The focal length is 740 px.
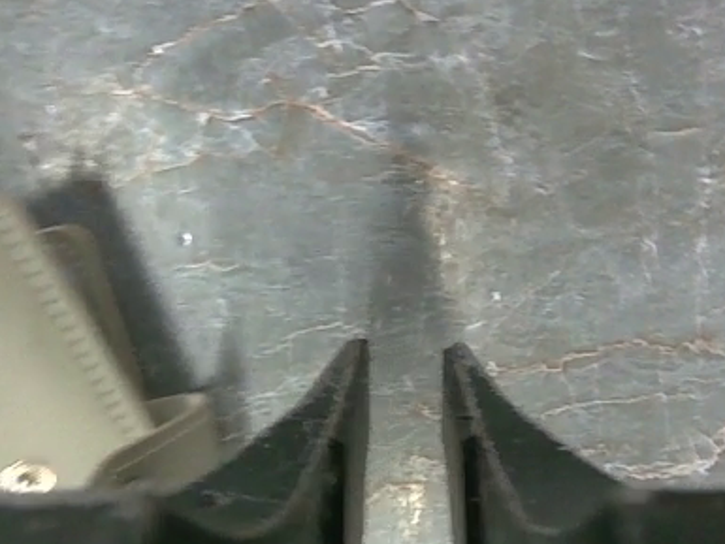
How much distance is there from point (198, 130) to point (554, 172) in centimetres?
7.5

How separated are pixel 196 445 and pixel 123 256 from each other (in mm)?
42

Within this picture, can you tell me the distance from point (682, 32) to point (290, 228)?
0.306 ft

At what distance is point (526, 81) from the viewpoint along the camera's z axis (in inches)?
6.02

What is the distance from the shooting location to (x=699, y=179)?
0.521ft

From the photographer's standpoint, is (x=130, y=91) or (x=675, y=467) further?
(x=675, y=467)

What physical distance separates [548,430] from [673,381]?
0.032 metres

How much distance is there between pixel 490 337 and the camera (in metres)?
0.165

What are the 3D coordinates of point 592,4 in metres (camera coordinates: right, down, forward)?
(0.048, -0.056, 0.150)

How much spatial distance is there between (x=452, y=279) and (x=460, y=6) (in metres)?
0.057

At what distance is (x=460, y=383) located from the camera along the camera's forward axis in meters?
0.123

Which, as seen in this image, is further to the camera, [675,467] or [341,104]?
[675,467]

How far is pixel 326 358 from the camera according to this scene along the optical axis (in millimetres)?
164

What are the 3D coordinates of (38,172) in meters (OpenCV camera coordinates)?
(-0.065, -0.020, 0.154)

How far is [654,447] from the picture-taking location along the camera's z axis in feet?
0.565

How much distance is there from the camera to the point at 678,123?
0.156 meters

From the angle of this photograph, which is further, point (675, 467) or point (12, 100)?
point (675, 467)

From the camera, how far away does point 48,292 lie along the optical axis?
0.137 meters

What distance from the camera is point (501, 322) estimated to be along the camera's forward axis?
16.4cm

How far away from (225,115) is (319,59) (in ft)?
0.073

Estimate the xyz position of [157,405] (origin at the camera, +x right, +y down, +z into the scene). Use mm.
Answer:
(-43, 28, 158)
